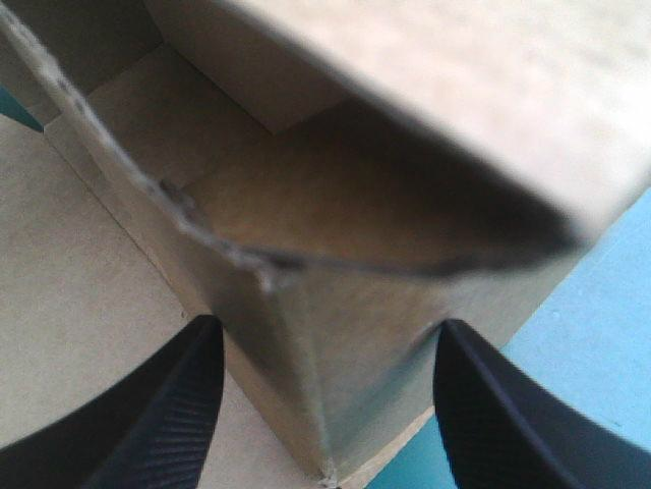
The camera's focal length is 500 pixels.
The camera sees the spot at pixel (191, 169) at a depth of 0.278 m.
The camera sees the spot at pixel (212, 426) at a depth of 0.112 m.
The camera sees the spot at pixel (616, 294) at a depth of 0.233 m.
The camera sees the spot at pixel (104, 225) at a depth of 0.274 m.
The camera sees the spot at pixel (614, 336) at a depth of 0.224 m.
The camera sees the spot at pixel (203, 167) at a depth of 0.278 m.
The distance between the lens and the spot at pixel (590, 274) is 0.238 m.
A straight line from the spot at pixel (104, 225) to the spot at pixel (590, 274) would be 0.248 m long.
